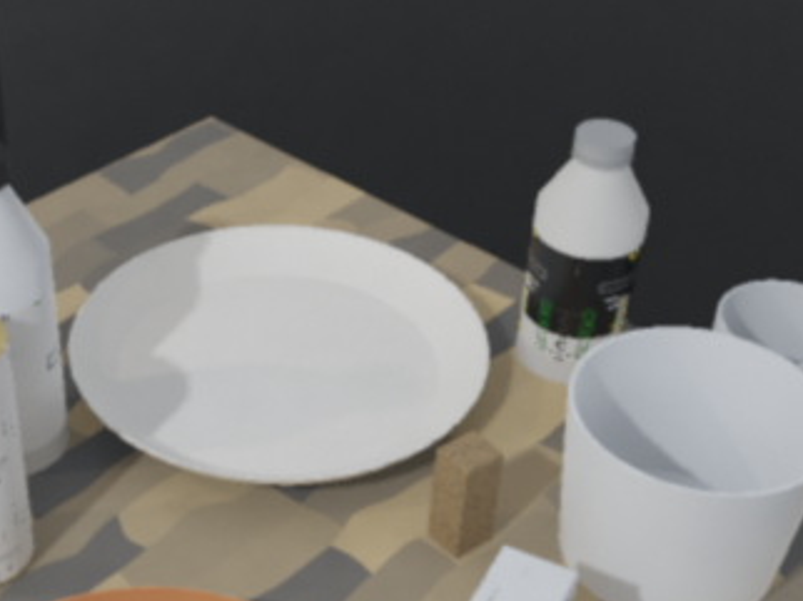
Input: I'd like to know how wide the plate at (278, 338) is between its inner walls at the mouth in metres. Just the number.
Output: 0.23
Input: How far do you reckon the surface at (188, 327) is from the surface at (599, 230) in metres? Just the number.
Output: 0.24
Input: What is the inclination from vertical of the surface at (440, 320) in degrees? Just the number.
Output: 58
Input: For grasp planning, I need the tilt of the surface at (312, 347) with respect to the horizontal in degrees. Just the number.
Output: 0
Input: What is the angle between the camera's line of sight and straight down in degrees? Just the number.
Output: 55
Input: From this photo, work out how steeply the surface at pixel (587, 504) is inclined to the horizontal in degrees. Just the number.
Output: 85
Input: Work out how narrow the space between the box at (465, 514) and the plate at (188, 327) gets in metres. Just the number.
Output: 0.03
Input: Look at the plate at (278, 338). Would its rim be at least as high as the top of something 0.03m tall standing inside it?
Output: no
